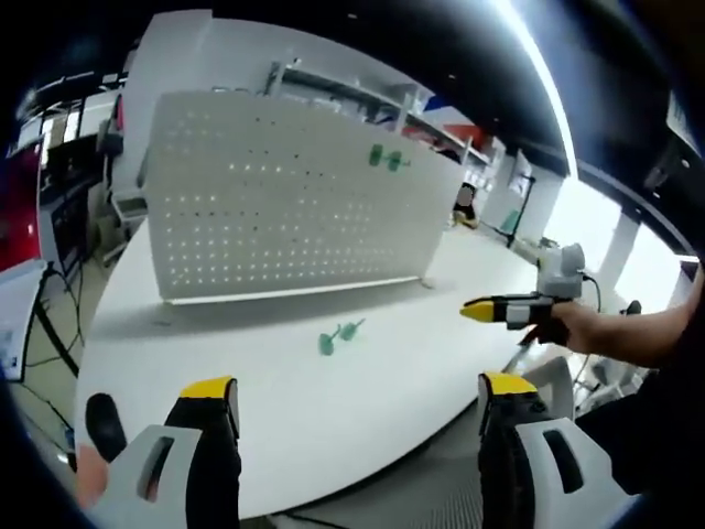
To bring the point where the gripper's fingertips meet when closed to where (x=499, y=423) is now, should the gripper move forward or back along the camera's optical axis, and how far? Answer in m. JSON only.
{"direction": "back", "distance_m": 0.065}

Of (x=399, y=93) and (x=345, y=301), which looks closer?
(x=345, y=301)

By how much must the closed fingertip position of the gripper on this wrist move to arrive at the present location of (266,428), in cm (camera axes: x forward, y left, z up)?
(11.0, 11.3, -15.3)

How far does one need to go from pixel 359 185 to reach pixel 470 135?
15.462 ft

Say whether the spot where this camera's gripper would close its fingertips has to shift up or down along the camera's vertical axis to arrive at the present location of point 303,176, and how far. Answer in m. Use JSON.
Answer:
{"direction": "up", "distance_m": 0.207}

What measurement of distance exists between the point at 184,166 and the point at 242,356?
0.30 metres

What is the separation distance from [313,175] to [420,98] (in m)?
3.04

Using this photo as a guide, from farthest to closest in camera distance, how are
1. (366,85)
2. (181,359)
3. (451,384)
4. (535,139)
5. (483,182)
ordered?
(483,182) → (535,139) → (366,85) → (451,384) → (181,359)

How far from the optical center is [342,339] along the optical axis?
419 millimetres

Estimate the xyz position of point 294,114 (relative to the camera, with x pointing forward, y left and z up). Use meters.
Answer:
(0.297, 0.095, 0.241)

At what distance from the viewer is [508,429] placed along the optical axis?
54 millimetres

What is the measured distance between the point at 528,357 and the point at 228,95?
0.86m

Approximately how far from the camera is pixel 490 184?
4366 mm

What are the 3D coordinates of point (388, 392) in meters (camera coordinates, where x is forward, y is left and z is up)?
(0.337, -0.052, -0.198)

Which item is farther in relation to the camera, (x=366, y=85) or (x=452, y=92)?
(x=452, y=92)

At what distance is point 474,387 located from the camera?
375 millimetres

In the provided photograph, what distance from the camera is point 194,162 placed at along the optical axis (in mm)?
257

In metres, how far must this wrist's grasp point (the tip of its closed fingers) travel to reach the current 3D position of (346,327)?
0.33

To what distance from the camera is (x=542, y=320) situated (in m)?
0.23

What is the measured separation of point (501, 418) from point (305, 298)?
1.518 feet

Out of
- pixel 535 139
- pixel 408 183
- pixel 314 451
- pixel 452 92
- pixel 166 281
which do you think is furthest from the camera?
pixel 535 139

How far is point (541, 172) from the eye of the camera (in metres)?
3.80

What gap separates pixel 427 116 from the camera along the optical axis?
10.297ft

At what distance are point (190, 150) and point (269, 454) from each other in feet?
1.38

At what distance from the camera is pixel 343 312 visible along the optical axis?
489mm

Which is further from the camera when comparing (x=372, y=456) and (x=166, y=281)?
(x=166, y=281)

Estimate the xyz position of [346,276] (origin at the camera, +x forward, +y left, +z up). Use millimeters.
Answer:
(551, 22, -15)
